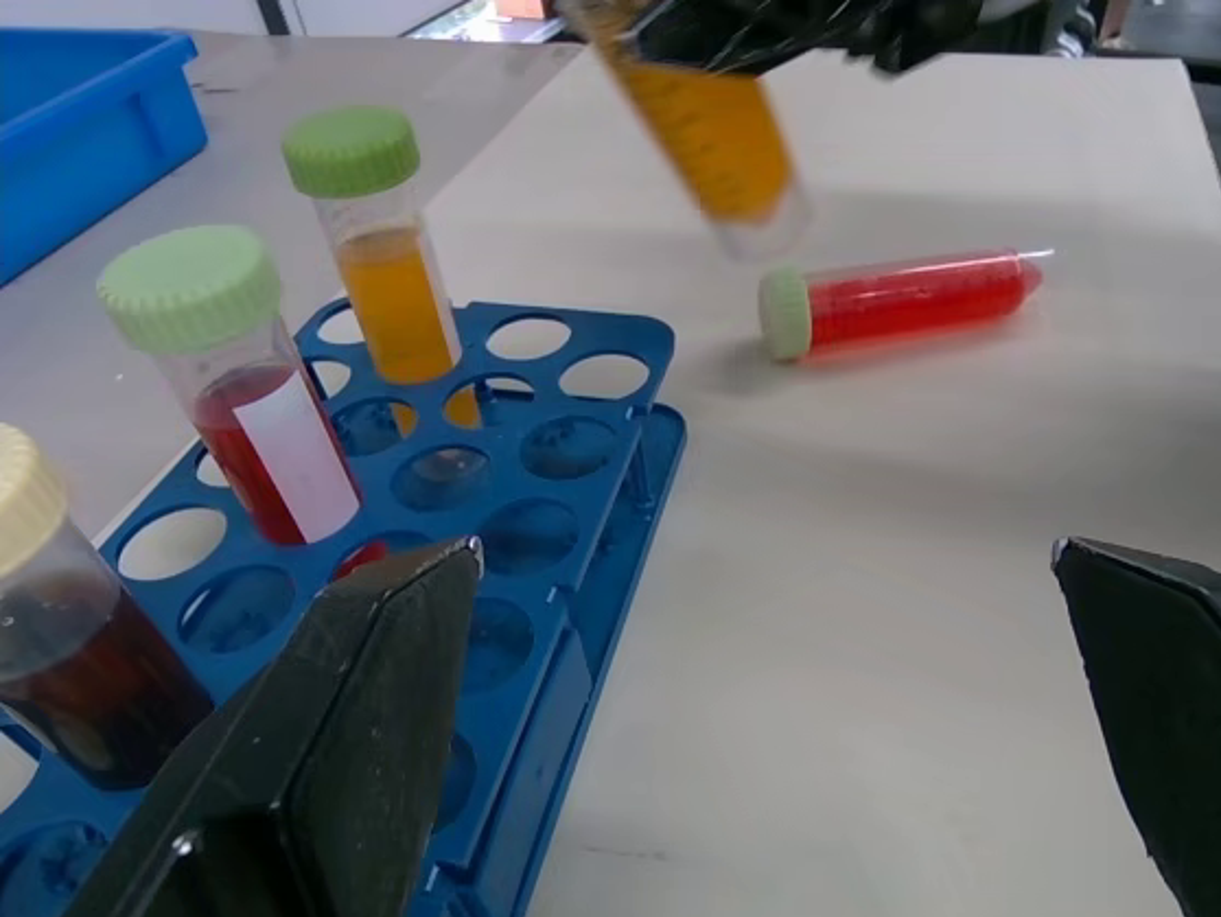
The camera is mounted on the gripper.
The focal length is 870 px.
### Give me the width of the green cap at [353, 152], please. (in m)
0.034 m.

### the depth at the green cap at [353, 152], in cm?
22.2 cm.

